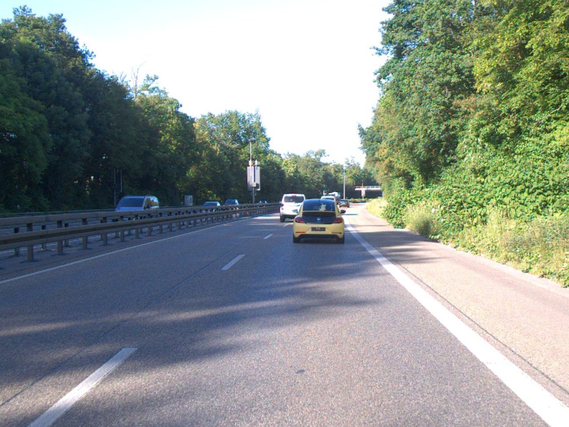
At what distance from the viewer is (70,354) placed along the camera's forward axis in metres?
6.99

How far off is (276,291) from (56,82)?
47230 mm

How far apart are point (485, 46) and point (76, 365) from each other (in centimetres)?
2357

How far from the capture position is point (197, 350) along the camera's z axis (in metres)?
7.22

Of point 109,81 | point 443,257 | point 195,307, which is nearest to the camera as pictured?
point 195,307

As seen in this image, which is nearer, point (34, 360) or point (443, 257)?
point (34, 360)

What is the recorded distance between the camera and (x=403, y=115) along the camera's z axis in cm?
5039

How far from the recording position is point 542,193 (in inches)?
876

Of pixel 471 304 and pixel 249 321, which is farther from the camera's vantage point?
pixel 471 304

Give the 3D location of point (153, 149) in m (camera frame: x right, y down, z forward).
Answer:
(-14.06, -6.59, 77.35)

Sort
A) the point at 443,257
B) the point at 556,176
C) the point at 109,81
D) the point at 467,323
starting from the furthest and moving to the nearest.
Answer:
the point at 109,81 → the point at 556,176 → the point at 443,257 → the point at 467,323

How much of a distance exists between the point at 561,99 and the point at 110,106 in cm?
4506

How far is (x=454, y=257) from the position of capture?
18415mm

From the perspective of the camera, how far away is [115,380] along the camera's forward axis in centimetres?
612

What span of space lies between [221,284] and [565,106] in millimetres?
18847

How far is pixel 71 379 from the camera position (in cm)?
617

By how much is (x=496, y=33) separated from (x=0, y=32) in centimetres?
3754

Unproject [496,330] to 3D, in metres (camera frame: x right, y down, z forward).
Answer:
(2.55, 1.34, 8.43)

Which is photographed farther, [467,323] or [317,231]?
[317,231]

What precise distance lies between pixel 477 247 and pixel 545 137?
7869 millimetres

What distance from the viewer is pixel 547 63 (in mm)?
24535

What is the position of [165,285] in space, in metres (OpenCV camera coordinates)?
(-2.02, 1.16, 12.26)

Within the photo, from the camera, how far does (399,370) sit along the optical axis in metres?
6.41
